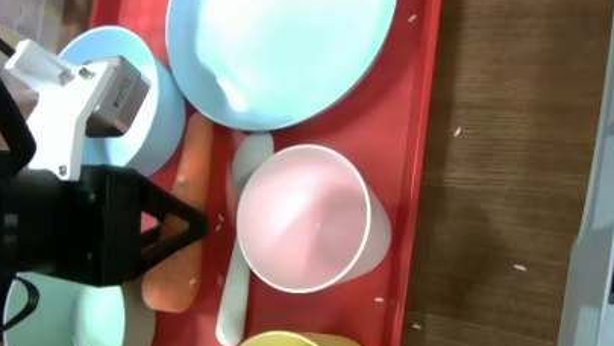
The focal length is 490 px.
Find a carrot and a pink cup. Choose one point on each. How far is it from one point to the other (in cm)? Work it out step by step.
Carrot: pixel (172, 279), depth ≈ 32.9 cm
Pink cup: pixel (314, 220), depth ≈ 32.1 cm
Gap across the image ≈ 10.4 cm
Depth gap = 32.9 - 32.1 = 0.8 cm
Straight-line distance = √(gap across the image² + depth gap²) = √(10.4² + 0.8²) = 10.4 cm
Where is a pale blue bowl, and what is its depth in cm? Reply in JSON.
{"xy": [141, 150], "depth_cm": 35.0}
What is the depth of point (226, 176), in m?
0.367
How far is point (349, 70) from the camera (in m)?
0.338
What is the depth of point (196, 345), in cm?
36.4
